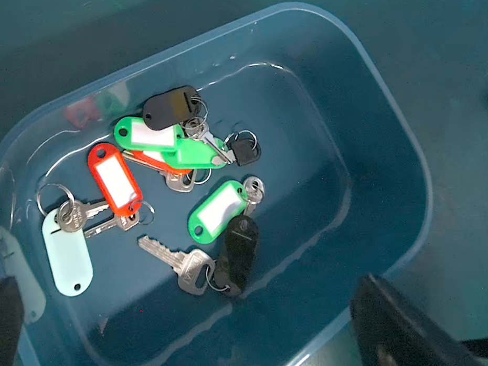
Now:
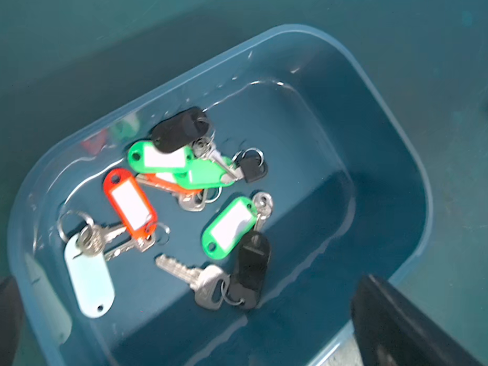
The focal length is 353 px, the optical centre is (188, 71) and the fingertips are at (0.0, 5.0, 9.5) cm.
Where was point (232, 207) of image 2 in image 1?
[221, 190]
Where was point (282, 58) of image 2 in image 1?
[282, 39]
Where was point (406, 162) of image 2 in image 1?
[407, 153]
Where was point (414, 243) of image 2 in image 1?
[411, 238]
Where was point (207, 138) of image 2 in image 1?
[199, 118]
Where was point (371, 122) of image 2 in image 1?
[372, 106]
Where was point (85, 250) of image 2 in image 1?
[64, 226]
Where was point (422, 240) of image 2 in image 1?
[420, 236]
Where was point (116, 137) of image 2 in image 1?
[104, 112]
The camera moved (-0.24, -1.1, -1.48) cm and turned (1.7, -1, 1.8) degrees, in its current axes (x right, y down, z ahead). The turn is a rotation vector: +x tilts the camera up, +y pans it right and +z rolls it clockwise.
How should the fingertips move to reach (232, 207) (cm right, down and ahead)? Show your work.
Same point in image 1: (221, 190)
Lens distortion: small
Without the rotation = (221, 190) rotated by (-1.7, 1, -1.8) degrees = (232, 201)
Shift in y = 201 − 207 = -6 px, too small to triangulate
Depth ≈ 25.3 cm
Right of the camera ≈ 3.1 cm
Down from the camera ≈ 9.1 cm
From the fingertips = (right, down, depth) − fingertips = (3.1, 9.1, 25.3) − (0.0, 5.0, 9.5) = (3.1, 4.1, 15.8) cm
Would the fingertips close on that exact spot? no
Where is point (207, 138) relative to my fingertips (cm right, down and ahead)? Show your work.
Same point in image 1: (199, 118)
Lens distortion: small, but non-square pixels can throw off triangulation
Depth ≈ 26.4 cm
Right of the camera ≈ 1.4 cm
Down from the camera ≈ 4.7 cm
From the fingertips = (right, down, depth) − fingertips = (1.4, 4.7, 26.4) − (0.0, 5.0, 9.5) = (1.4, -0.3, 16.9) cm
Would the fingertips close on that exact spot? no
